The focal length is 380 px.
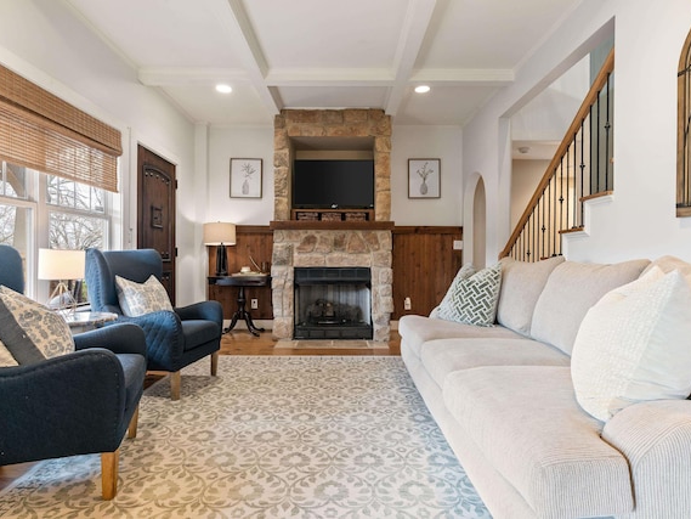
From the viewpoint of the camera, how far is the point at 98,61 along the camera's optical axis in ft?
9.49

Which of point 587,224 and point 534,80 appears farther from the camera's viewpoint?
point 534,80

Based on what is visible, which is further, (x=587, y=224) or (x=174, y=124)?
(x=174, y=124)

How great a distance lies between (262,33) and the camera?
9.52 feet

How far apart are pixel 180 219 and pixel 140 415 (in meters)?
2.73

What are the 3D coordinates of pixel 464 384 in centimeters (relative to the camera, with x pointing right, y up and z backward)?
(46, -48, -148)

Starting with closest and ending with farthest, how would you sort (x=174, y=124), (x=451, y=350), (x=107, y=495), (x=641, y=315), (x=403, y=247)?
(x=641, y=315) → (x=107, y=495) → (x=451, y=350) → (x=174, y=124) → (x=403, y=247)

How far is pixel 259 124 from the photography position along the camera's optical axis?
4.91m

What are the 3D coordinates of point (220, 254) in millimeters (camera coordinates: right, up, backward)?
(-1558, 60, -4717)

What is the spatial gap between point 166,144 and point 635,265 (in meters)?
4.18

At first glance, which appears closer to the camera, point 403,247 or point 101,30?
point 101,30

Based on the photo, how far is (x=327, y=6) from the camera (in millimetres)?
2586

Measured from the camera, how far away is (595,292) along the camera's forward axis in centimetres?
181

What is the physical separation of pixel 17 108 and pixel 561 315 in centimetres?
319

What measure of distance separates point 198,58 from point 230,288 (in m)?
2.71

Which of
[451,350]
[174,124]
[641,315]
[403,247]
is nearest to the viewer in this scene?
[641,315]

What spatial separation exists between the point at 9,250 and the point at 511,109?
13.0ft

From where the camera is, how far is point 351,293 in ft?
15.8

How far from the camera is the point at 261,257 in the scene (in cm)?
496

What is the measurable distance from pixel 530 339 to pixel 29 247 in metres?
3.15

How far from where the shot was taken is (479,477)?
4.39 feet

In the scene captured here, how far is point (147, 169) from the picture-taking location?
12.2ft

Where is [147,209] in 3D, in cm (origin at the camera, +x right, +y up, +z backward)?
(-196, 49, -373)
